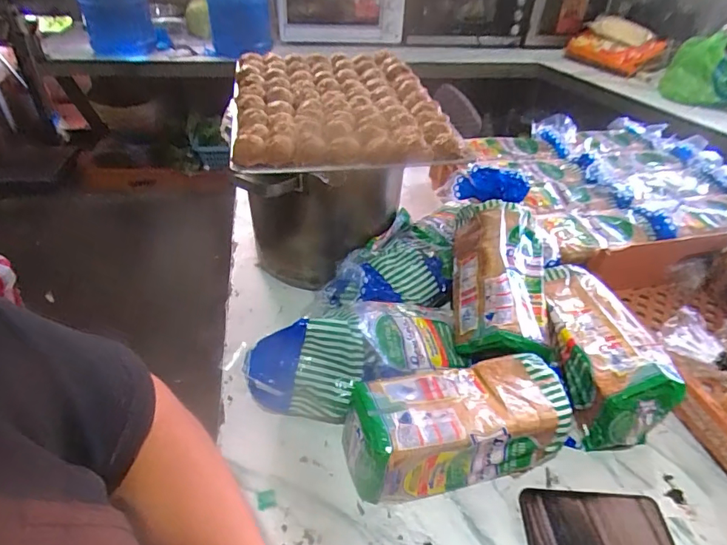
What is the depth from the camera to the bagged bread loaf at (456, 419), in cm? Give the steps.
Edge pixels: (344, 449), (571, 406)
True size parallel to the image plane ≈ 29.5 cm
Size in pixels = √((571 - 344)² + (449 - 406)²) = 231 px
Focal length ≈ 480 px
Depth = focal length × true size / size in pixels = 480 × 29.5 / 231 = 61.3 cm
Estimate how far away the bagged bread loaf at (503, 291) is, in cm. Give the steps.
Edge pixels: (501, 200), (499, 355)
True size parallel to the image plane ≈ 25.0 cm
Size in pixels = √((501 - 499)² + (355 - 200)²) = 155 px
Depth = focal length × true size / size in pixels = 480 × 25.0 / 155 = 77.4 cm
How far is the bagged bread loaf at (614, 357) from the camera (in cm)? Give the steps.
Edge pixels: (575, 265), (629, 447)
True size parallel to the image plane ≈ 28.3 cm
Size in pixels = √((629 - 575)² + (447 - 265)²) = 190 px
Depth = focal length × true size / size in pixels = 480 × 28.3 / 190 = 71.5 cm
